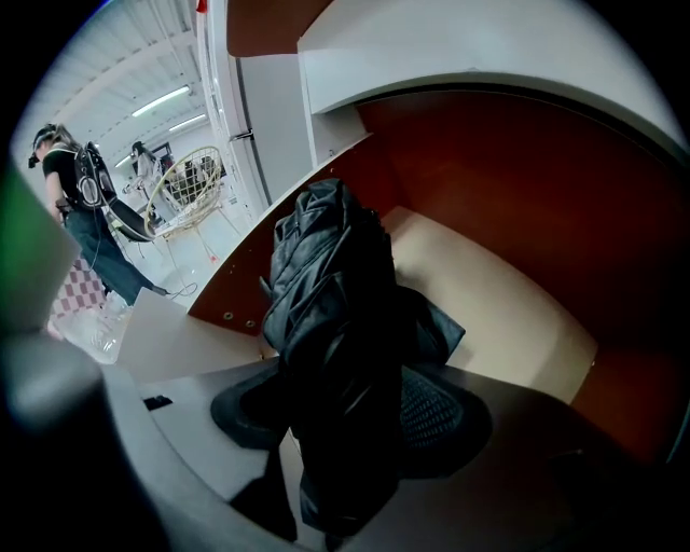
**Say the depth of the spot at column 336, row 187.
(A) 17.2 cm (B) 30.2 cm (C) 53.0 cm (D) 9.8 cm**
D

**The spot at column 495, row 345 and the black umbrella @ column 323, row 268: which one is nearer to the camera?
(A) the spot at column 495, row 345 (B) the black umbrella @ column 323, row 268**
B

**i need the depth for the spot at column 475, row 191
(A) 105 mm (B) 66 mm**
A

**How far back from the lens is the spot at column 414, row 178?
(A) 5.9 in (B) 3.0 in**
A

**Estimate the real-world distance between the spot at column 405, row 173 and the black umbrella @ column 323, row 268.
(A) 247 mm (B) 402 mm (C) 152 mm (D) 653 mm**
C

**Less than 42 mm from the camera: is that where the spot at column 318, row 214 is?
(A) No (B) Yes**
A

